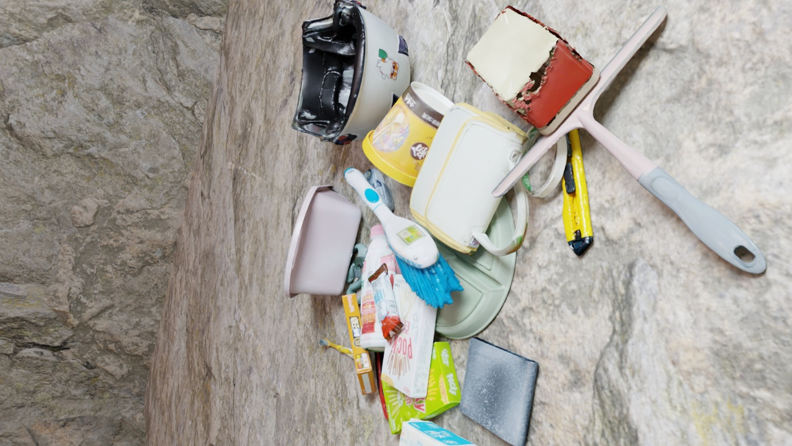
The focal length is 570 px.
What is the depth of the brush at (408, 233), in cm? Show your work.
Edges: (353, 168), (441, 308)
True span across the view ≈ 23.3 cm
Span in the image = √((441 − 353)² + (308 − 168)²) = 165 px
Distance from the camera = focal length × true span / span in the image = 570 × 23.3 / 165 = 80.5 cm
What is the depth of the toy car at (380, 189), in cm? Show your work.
Edges: (368, 169), (394, 209)
True span across the view ≈ 8.1 cm
Span in the image = √((394 − 368)² + (209 − 169)²) = 48 px
Distance from the camera = focal length × true span / span in the image = 570 × 8.1 / 48 = 96.2 cm
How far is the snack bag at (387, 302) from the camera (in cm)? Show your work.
Edges: (379, 266), (394, 334)
True span across the view ≈ 9.9 cm
Span in the image = √((394 − 379)² + (334 − 266)²) = 70 px
Distance from the camera = focal length × true span / span in the image = 570 × 9.9 / 70 = 80.6 cm
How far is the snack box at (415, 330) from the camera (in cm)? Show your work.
Edges: (396, 274), (424, 397)
True span across the view ≈ 17.6 cm
Span in the image = √((424 − 396)² + (397 − 274)²) = 126 px
Distance from the camera = focal length × true span / span in the image = 570 × 17.6 / 126 = 79.6 cm
